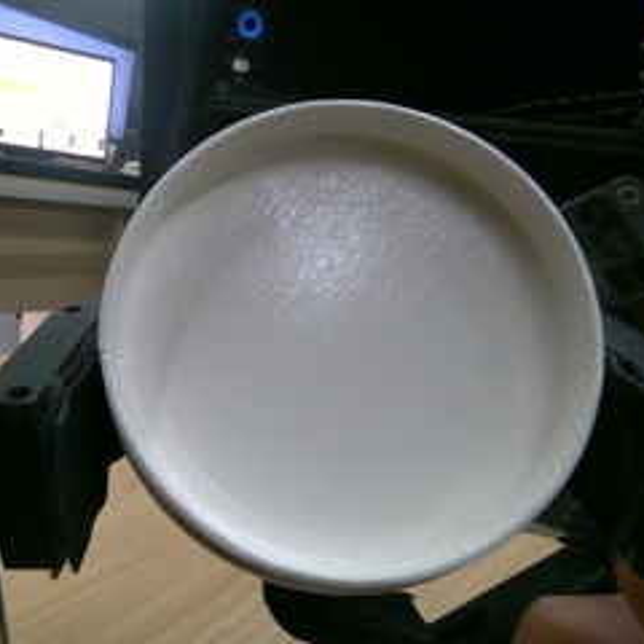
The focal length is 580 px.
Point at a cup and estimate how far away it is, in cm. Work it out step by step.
Location: (352, 358)
Endpoints: (128, 454), (570, 234)
Size in the image = √((570 - 128)² + (454 - 234)²) = 494 px
Real size ≈ 7.0 cm
Depth = focal length × real size / size in the image = 580 × 7.0 / 494 = 8.2 cm
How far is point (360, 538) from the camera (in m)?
0.077
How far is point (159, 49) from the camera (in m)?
1.503
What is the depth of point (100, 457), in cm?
8.6
